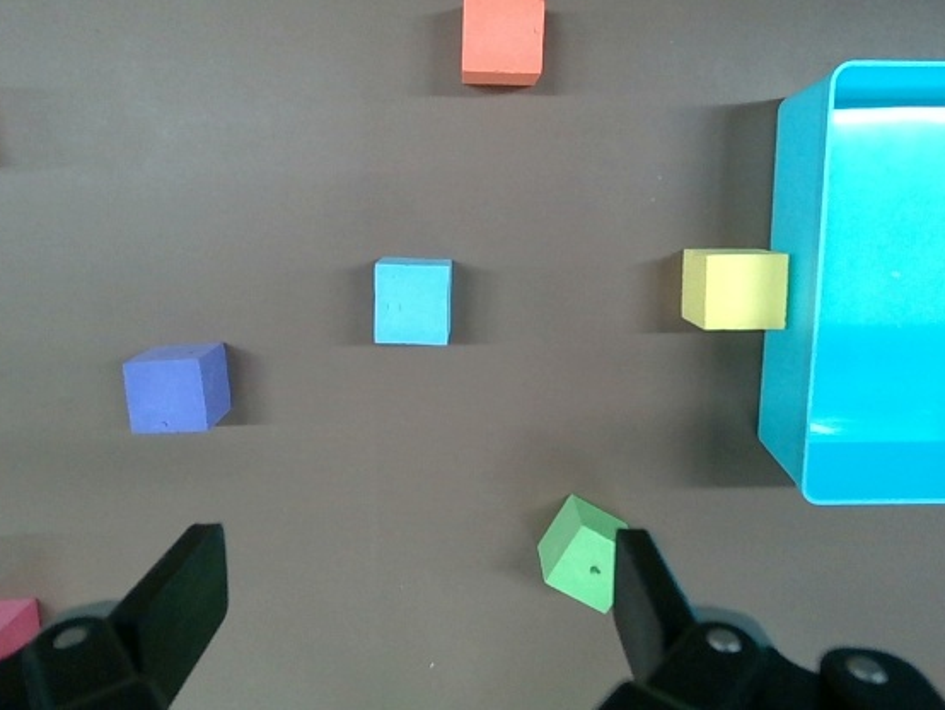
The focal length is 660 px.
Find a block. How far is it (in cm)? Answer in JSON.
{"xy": [502, 14], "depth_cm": 47.8}
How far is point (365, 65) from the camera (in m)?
0.54
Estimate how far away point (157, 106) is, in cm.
54.5
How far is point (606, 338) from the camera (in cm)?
57.7
